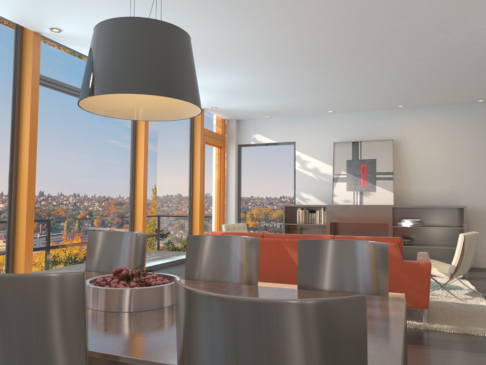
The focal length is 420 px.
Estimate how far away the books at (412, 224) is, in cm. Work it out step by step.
Edge pixels: (397, 224), (424, 224)
Physical size ≈ 51.4 cm
Apparent size = 424 - 397 = 27 px
Distance = focal length · physical size / apparent size = 420 · 51.4 / 27 = 799.6 cm
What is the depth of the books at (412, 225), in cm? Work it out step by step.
Edge pixels: (396, 225), (424, 225)
Physical size ≈ 52.6 cm
Apparent size = 424 - 396 = 28 px
Distance = focal length · physical size / apparent size = 420 · 52.6 / 28 = 789.0 cm
